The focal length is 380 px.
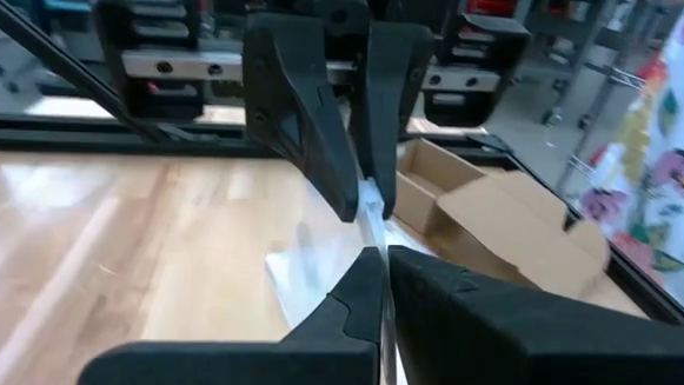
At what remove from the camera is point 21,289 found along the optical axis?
306 millimetres

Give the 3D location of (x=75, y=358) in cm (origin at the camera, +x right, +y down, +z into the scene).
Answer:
(-18.5, 11.5, 26.3)

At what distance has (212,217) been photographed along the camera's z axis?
1.348 ft

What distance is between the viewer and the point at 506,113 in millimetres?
3214

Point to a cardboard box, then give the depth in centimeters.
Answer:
[497,221], 38.0 centimeters

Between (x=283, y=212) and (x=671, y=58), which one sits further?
(x=671, y=58)

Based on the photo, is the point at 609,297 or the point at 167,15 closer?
the point at 167,15

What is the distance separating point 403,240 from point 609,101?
165.7 centimetres

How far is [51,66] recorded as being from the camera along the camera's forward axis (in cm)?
43.3

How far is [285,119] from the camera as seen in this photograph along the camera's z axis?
0.525 feet

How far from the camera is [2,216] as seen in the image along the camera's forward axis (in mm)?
374

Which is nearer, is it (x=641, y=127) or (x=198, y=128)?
(x=198, y=128)

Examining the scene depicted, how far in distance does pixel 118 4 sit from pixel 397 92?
0.106 meters

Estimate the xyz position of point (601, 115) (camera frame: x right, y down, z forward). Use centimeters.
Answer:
(107.3, -31.7, 155.6)

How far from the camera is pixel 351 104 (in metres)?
0.171

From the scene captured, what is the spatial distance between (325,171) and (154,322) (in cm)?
24.0

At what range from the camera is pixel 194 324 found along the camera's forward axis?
29.7 centimetres

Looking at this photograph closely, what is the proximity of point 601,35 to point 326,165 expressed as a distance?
3.939 m
